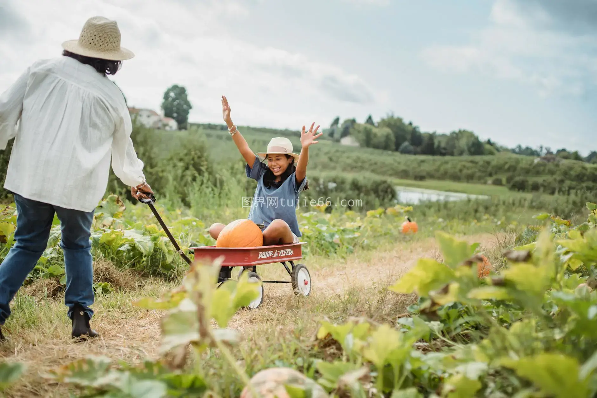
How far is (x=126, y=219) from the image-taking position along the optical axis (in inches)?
205

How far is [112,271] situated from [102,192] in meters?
1.37

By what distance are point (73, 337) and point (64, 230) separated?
22.0 inches

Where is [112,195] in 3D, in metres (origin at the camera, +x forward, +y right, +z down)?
(4.43, -1.72, -0.04)

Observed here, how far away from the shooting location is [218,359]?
1.91 m

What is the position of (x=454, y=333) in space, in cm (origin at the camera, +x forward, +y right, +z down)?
(193, 63, 55)

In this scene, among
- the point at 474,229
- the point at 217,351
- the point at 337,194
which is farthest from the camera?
the point at 337,194

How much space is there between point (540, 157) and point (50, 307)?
15.0 meters

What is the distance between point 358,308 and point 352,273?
2030 mm

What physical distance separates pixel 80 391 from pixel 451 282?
4.40ft

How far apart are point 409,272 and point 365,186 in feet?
37.4

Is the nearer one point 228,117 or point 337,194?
point 228,117

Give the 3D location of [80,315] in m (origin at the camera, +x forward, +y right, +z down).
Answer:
(2.51, -1.15, 0.61)

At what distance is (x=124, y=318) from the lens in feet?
9.46

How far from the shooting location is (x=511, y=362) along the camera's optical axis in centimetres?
106

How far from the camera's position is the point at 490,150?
1797cm

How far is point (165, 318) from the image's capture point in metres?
1.26

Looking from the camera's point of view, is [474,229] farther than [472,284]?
Yes

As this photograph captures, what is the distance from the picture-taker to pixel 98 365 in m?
1.35

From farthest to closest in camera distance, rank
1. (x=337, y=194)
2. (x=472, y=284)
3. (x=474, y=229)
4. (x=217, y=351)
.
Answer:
(x=337, y=194) > (x=474, y=229) > (x=217, y=351) > (x=472, y=284)

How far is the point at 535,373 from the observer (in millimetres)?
1040

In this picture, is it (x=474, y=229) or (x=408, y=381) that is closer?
(x=408, y=381)

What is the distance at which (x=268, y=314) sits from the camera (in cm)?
285
